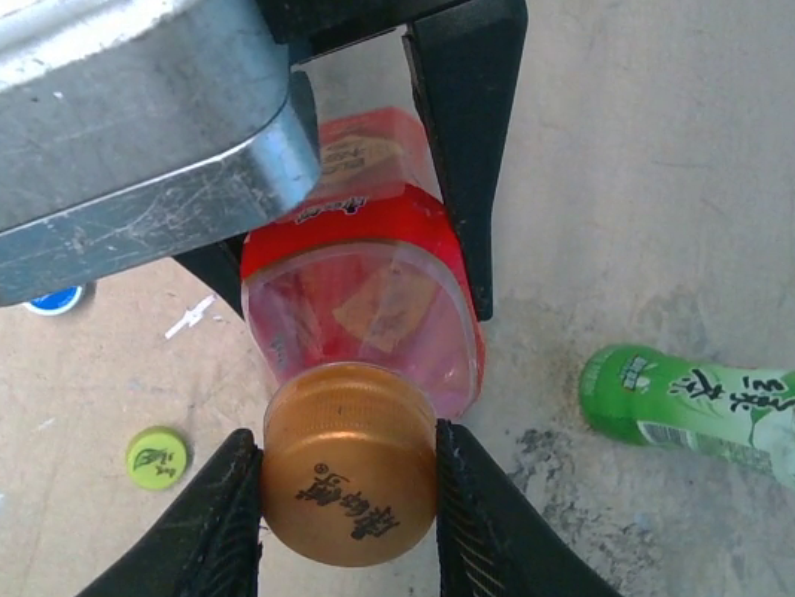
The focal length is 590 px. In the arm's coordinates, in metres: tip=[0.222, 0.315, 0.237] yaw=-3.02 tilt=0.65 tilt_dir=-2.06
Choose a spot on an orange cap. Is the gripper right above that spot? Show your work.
Orange cap: pixel (349, 466)
Spot straight below the gripper: (350, 457)
Gap right in the picture ≈ -0.003 m
Gap up in the picture ≈ 0.001 m
Picture right, in the arm's axes = (cos(yaw), sin(yaw)) = (cos(-3.02), sin(-3.02)) = (-0.993, -0.121)
Picture up, in the arm's axes = (-sin(yaw), cos(yaw)) = (0.121, -0.993)
Move = gap right × picture right + gap up × picture up = -0.003 × (-0.993, -0.121) + 0.001 × (0.121, -0.993) = (0.003, -0.001) m
Goal = tip + move = (0.222, 0.315) + (0.003, -0.001) = (0.225, 0.314) m
Distance to move = √(0.003² + (-0.001)²) = 0.003 m
Lined up (within 0.02 m)? 0.003 < 0.02, so yes
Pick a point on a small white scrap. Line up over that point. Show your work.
Small white scrap: pixel (194, 314)
Spot straight below the gripper: (350, 457)
Gap right in the picture ≈ 0.006 m (measured in the arm's xy plane; from this camera angle, the point appears left of the landing spot)
Gap up in the picture ≈ 0.011 m
Picture right, in the arm's axes = (cos(yaw), sin(yaw)) = (cos(-3.02), sin(-3.02)) = (-0.993, -0.121)
Picture up, in the arm's axes = (-sin(yaw), cos(yaw)) = (0.121, -0.993)
Move = gap right × picture right + gap up × picture up = 0.006 × (-0.993, -0.121) + 0.011 × (0.121, -0.993) = (-0.005, -0.012) m
Goal = tip + move = (0.222, 0.315) + (-0.005, -0.012) = (0.217, 0.303) m
Distance to move = √((-0.005)² + (-0.012)²) = 0.013 m
Lined up already (within 0.02 m)? 0.013 < 0.02, so yes
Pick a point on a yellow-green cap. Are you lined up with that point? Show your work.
Yellow-green cap: pixel (157, 456)
Spot straight below the gripper: (350, 457)
Gap right in the picture ≈ -0.013 m
Gap up in the picture ≈ -0.059 m
Picture right, in the arm's axes = (cos(yaw), sin(yaw)) = (cos(-3.02), sin(-3.02)) = (-0.993, -0.121)
Picture up, in the arm's axes = (-sin(yaw), cos(yaw)) = (0.121, -0.993)
Move = gap right × picture right + gap up × picture up = -0.013 × (-0.993, -0.121) + (-0.059) × (0.121, -0.993) = (0.006, 0.060) m
Goal = tip + move = (0.222, 0.315) + (0.006, 0.060) = (0.228, 0.375) m
Distance to move = √(0.006² + 0.060²) = 0.060 m
Lined up (within 0.02 m)? 0.060 ≥ 0.02, so no
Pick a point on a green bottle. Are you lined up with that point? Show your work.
Green bottle: pixel (646, 396)
Spot straight below the gripper: (350, 457)
Gap right in the picture ≈ 0.267 m
Gap up in the picture ≈ -0.045 m (measured in the arm's xy plane; from this camera angle, the point appears above the landing spot)
Picture right, in the arm's axes = (cos(yaw), sin(yaw)) = (cos(-3.02), sin(-3.02)) = (-0.993, -0.121)
Picture up, in the arm's axes = (-sin(yaw), cos(yaw)) = (0.121, -0.993)
Move = gap right × picture right + gap up × picture up = 0.267 × (-0.993, -0.121) + (-0.045) × (0.121, -0.993) = (-0.271, 0.012) m
Goal = tip + move = (0.222, 0.315) + (-0.271, 0.012) = (-0.049, 0.327) m
Distance to move = √((-0.271)² + 0.012²) = 0.271 m
Lined up (within 0.02 m)? 0.271 ≥ 0.02, so no
